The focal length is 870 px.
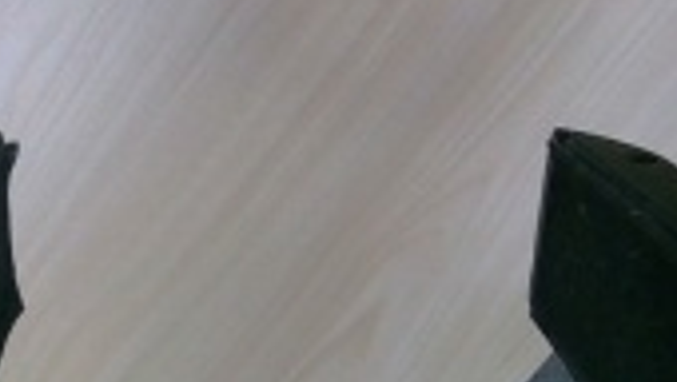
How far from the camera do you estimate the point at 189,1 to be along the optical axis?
0.324m

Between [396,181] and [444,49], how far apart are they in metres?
0.055

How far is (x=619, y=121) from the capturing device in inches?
14.30

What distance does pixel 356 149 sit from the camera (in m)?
0.350

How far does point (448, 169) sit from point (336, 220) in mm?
49

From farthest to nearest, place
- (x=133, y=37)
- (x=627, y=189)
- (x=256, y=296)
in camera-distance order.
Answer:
(x=256, y=296) > (x=133, y=37) > (x=627, y=189)

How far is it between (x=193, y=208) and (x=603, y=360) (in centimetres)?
26.5

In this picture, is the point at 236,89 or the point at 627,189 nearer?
the point at 627,189

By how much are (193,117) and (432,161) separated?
9.7 centimetres

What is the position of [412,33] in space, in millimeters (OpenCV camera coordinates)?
(27, -61, 341)

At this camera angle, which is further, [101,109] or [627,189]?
[101,109]

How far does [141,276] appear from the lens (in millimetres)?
350

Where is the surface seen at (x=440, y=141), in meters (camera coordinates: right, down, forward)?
(0.039, -0.020, 0.354)

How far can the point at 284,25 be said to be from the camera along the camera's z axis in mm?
332

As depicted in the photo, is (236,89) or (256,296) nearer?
(236,89)

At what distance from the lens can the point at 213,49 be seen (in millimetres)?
330

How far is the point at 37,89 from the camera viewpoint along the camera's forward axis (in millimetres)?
323

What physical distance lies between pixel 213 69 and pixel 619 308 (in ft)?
0.850

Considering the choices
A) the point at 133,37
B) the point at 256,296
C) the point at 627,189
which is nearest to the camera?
the point at 627,189

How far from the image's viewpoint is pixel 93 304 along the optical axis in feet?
1.147

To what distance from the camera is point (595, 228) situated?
9.5 centimetres

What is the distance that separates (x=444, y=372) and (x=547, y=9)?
0.154 metres

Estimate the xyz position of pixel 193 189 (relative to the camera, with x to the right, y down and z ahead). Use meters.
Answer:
(-0.059, -0.001, 0.343)
